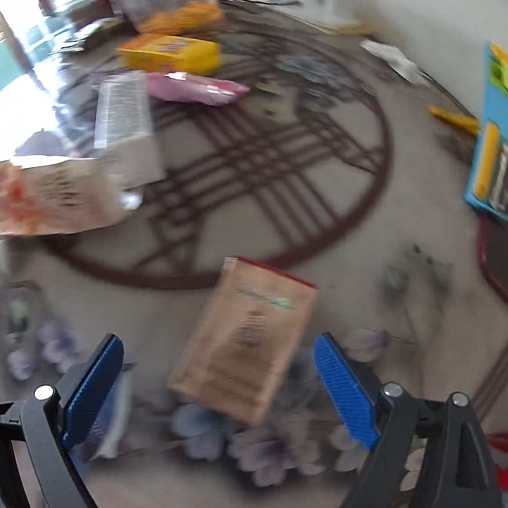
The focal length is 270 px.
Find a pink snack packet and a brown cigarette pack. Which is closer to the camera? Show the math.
Pink snack packet: at (176, 87), depth: about 20.8 cm
Brown cigarette pack: at (234, 362), depth: about 13.9 cm
Depths: 13.9 < 20.8
Answer: brown cigarette pack
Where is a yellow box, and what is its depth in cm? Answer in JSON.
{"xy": [150, 52], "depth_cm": 23.6}
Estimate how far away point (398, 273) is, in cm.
17.1
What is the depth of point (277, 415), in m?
0.147
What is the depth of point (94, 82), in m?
0.286
